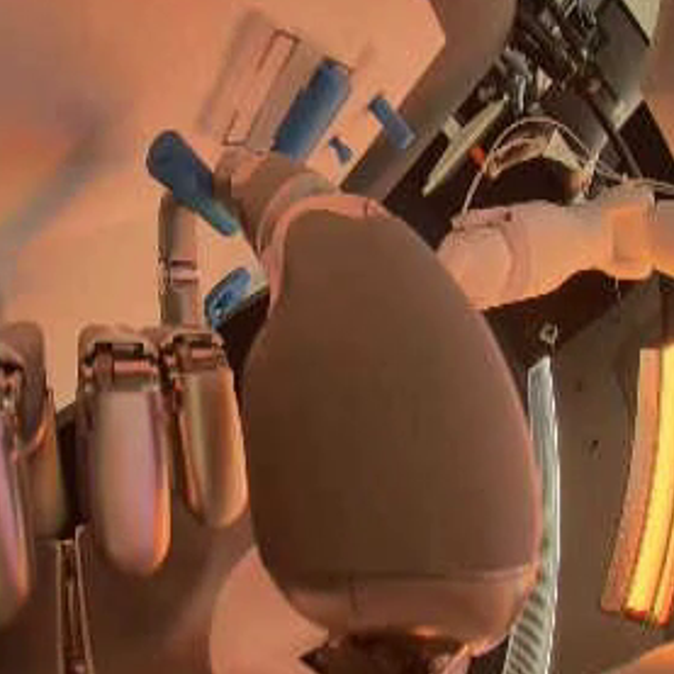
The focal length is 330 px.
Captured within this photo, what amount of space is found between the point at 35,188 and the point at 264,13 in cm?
11.5

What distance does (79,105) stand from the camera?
0.252ft

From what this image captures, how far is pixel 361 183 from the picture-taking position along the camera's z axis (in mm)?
507

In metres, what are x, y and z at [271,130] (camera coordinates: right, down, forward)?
(-0.032, -0.091, 0.163)

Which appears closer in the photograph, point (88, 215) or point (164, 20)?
point (164, 20)

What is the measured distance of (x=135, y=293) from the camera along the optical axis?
0.204m

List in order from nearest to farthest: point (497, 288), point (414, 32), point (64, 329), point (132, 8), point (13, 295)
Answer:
point (132, 8), point (13, 295), point (64, 329), point (414, 32), point (497, 288)

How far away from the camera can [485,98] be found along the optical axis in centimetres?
144.1

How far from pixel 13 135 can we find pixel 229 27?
9.2cm

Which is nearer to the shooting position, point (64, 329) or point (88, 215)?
point (88, 215)

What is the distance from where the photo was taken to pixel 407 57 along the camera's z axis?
0.257m

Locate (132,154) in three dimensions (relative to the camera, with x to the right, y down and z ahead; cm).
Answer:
(-8.7, -6.5, 11.5)

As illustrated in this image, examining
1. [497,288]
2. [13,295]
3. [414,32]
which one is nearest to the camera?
[13,295]

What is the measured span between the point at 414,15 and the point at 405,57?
4.5 cm

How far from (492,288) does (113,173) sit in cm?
44.7

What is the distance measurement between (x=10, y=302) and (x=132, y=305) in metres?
0.108

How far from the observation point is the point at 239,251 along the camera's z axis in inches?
12.43

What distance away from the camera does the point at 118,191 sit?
0.404 feet

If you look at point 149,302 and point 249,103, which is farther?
point 149,302

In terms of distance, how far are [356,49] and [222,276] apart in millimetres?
223

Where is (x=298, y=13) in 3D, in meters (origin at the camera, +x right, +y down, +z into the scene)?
(-0.011, -0.124, 0.128)

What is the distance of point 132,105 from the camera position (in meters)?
0.097

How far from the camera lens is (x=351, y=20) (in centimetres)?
16.2
